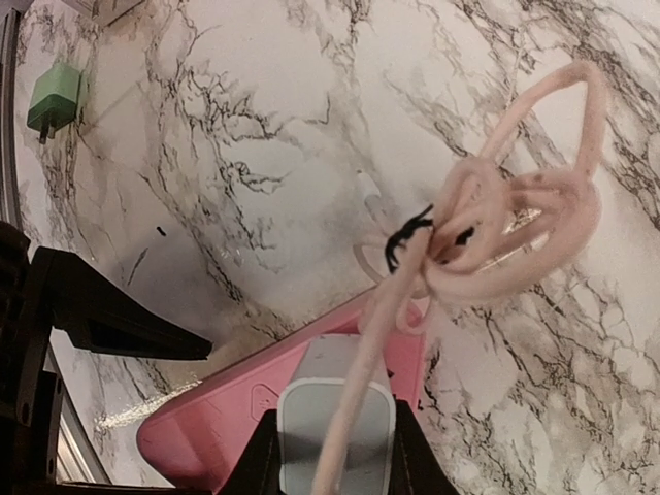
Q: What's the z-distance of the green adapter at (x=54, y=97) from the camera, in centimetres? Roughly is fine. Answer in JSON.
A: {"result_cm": 19}
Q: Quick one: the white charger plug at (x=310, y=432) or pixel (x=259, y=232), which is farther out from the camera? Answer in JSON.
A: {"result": "pixel (x=259, y=232)"}
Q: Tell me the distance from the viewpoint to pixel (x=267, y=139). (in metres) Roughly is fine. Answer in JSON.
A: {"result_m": 0.17}
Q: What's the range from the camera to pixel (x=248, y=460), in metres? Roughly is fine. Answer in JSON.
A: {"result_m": 0.07}
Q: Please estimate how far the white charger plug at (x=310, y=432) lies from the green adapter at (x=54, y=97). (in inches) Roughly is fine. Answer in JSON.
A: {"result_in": 11}
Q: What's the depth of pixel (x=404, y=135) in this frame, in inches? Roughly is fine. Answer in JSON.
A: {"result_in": 6}
